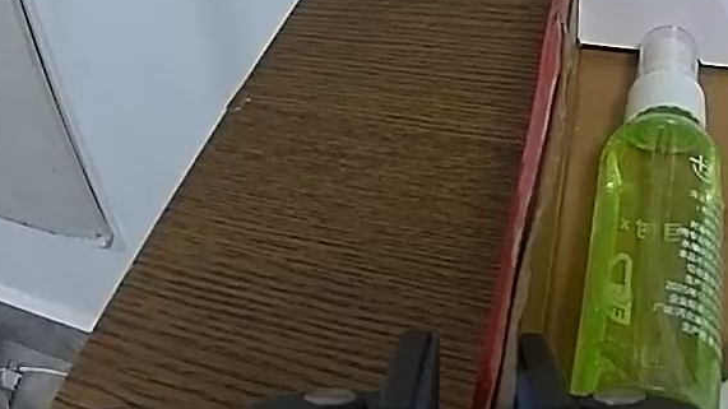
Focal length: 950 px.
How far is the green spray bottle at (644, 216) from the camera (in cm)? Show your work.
Real size: about 3.2 cm
Endpoints: (592, 209), (724, 228)
Size in the image = sqrt((724 - 592)^2 + (228 - 209)^2) = 133 px
Depth = focal length * real size / size in the image = 950 * 3.2 / 133 = 22.9 cm
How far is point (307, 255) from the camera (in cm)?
25.0
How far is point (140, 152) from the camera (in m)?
0.756
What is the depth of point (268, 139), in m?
0.283
